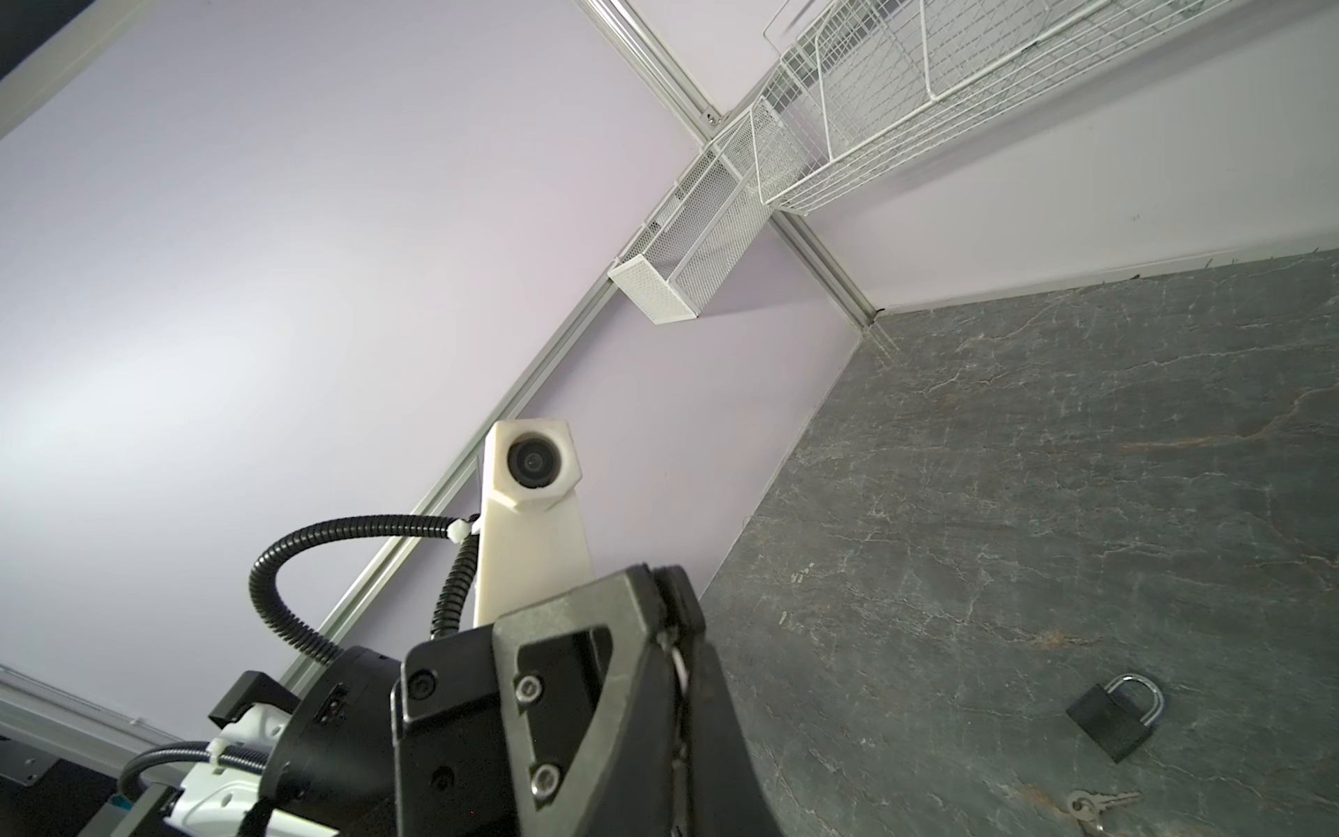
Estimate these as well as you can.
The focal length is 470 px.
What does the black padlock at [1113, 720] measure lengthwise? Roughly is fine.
roughly 53 mm
